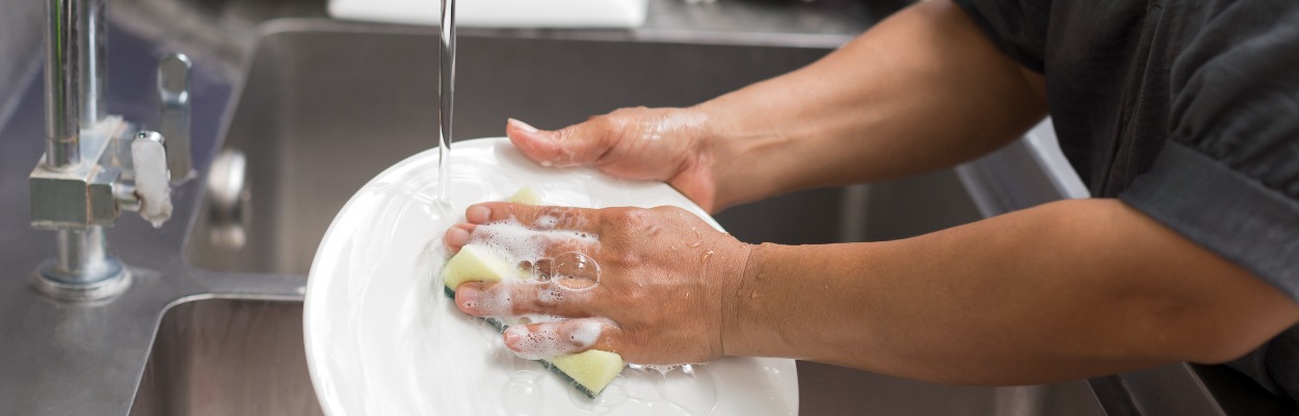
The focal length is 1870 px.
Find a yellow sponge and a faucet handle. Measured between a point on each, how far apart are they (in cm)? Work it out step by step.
Yellow sponge: pixel (499, 270), depth ≈ 102.1 cm
Faucet handle: pixel (176, 113), depth ≈ 109.0 cm
Gap across the image ≈ 21.4 cm
Depth gap = 109.0 - 102.1 = 6.9 cm
Distance = √(gap across the image² + depth gap²) = √(21.4² + 6.9²) = 22.5 cm
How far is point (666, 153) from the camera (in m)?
1.149
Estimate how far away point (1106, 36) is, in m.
1.044
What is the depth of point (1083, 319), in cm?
88.0
